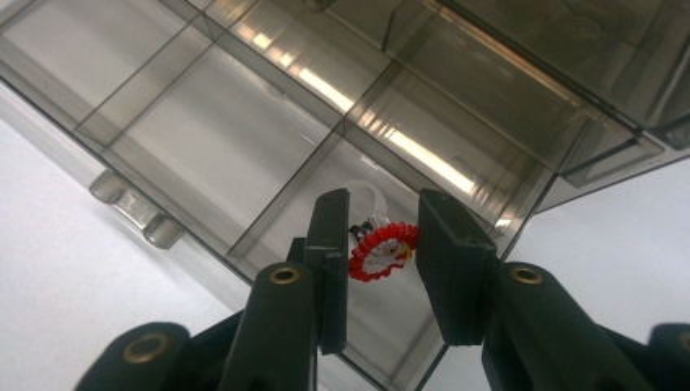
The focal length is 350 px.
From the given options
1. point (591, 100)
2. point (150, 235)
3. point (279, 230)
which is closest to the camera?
point (591, 100)

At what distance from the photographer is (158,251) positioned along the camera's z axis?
0.133 meters

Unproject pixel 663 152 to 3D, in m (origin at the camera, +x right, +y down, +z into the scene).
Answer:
(0.076, -0.011, 0.083)

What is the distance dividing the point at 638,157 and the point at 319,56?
4.85 inches

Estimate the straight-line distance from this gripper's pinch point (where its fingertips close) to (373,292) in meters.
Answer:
0.037

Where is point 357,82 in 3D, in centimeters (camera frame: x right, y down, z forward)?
(0.6, -5.1, 15.8)

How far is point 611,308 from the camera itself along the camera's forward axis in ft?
0.465

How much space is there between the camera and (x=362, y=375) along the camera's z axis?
0.125m

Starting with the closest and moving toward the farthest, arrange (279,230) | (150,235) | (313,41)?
1. (150,235)
2. (279,230)
3. (313,41)

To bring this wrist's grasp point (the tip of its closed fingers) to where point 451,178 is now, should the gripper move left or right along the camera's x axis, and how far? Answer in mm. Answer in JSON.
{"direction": "right", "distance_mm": 37}

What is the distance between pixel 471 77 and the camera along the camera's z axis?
0.104 meters

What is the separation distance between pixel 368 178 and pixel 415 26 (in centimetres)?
6.3

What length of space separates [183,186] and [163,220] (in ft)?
0.077

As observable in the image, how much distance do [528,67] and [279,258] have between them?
0.103 metres

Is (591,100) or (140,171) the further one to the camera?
(140,171)

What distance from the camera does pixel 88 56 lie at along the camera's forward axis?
0.151m

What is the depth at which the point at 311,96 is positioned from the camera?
0.506ft

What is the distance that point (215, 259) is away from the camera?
0.134m

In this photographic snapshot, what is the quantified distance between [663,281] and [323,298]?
0.524ft

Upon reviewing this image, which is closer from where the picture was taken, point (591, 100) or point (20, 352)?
point (591, 100)

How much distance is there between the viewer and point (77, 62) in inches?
5.88

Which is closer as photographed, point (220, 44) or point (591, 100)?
point (591, 100)

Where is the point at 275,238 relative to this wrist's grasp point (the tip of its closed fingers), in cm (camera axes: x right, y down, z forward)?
(-3.6, 0.8, 2.6)

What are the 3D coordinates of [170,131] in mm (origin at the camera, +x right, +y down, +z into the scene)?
(-72, -27, 145)

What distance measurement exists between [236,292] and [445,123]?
111 millimetres

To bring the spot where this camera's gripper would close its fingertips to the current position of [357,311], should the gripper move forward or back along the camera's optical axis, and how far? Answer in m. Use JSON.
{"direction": "forward", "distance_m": 0.021}

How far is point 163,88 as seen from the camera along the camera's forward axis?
0.492ft
